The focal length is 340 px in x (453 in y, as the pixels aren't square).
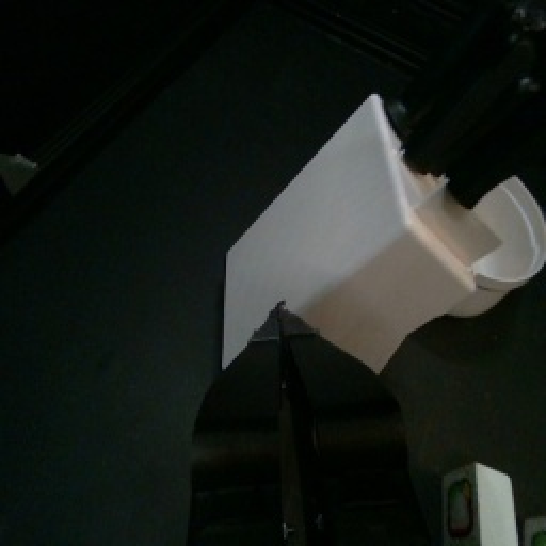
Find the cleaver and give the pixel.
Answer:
(342, 225)

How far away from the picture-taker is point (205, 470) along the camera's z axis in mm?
69

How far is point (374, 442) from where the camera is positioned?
0.072 metres
